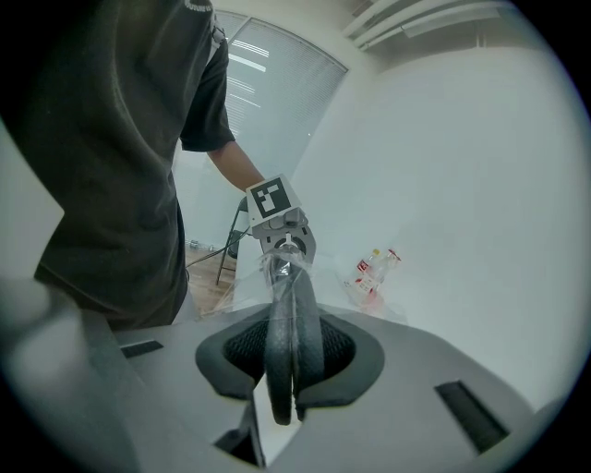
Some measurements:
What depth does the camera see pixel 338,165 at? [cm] I'd estimate 101.0 centimeters.
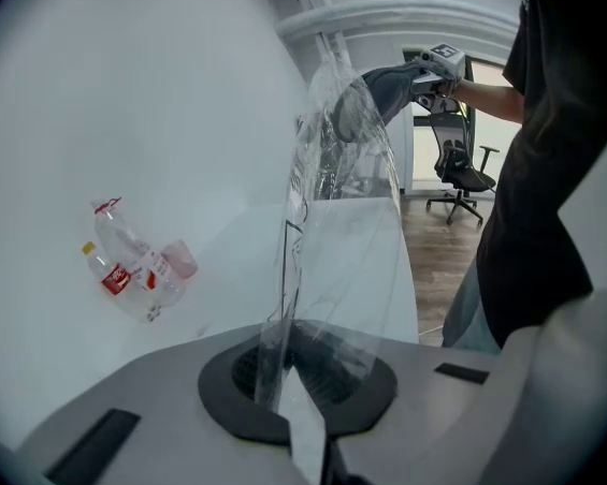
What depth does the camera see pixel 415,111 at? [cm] I'd estimate 146.7 centimeters.
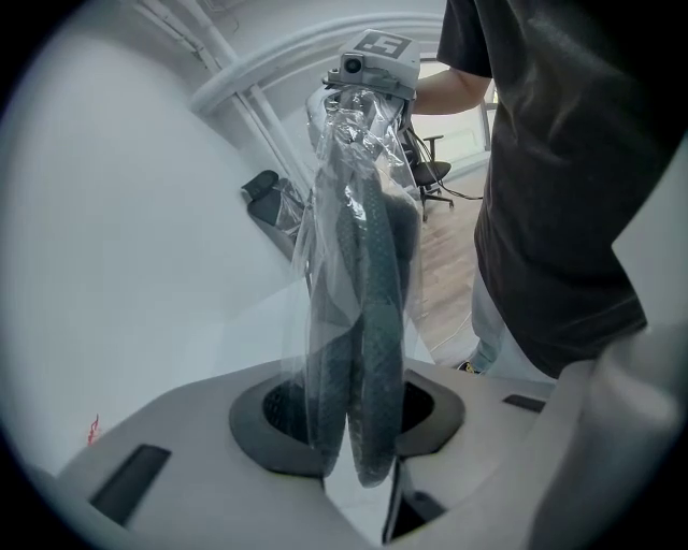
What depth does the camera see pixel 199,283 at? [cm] I'd estimate 49.7 centimeters.
